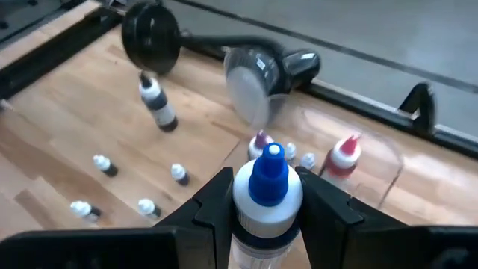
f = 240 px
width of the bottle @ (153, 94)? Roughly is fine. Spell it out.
Thirty-two millimetres

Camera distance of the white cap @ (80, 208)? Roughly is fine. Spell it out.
Three hundred sixteen millimetres

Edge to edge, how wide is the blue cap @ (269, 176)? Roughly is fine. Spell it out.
Twelve millimetres

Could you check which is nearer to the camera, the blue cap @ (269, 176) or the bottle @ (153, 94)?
The blue cap

